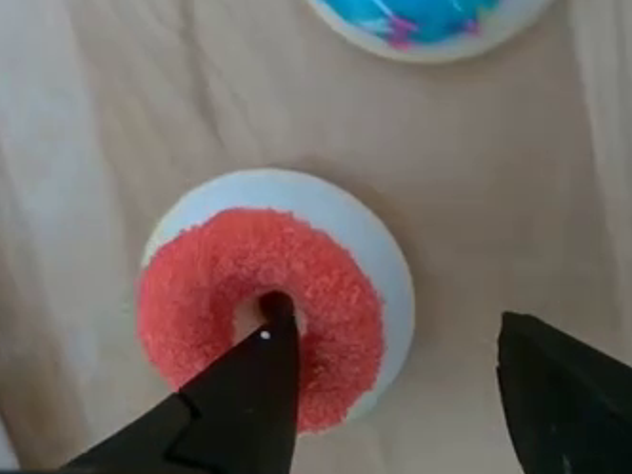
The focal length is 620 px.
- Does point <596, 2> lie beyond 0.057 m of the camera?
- yes
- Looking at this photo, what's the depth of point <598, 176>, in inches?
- About 4.3 in from the camera.
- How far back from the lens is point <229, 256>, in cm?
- Roughly 10.8 cm.
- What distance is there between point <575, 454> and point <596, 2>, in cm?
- Straight line: 7.5 cm.
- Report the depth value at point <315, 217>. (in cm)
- 10.9 cm.
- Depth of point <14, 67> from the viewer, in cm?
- I'd estimate 13.4 cm.
